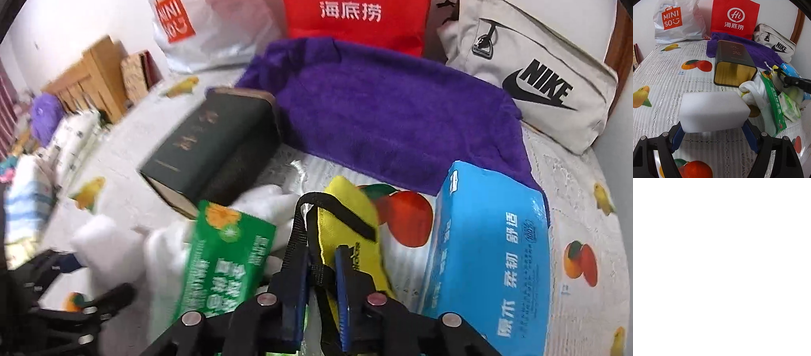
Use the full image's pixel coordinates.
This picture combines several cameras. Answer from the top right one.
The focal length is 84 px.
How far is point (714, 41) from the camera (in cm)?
21.1
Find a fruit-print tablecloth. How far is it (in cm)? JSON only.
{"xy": [661, 76], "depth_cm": 17.6}
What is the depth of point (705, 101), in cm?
9.6
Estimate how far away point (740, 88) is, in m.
0.156
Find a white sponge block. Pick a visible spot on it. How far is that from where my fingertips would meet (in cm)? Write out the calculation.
Where the fingertips would meet: at (714, 116), depth ≈ 13.1 cm
White sponge block: at (713, 108), depth ≈ 8.8 cm
Forward = object depth − fingertip depth = 8.8 − 13.1 = -4.3 cm
Right of the fingertips ≈ -0.1 cm
Down from the fingertips ≈ -2.1 cm
Distance = √(forward² + right² + down²) = √((-4.3)² + (-0.1)² + (-2.1)²) = 4.8 cm
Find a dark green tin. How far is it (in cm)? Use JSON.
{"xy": [732, 61], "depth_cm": 13.2}
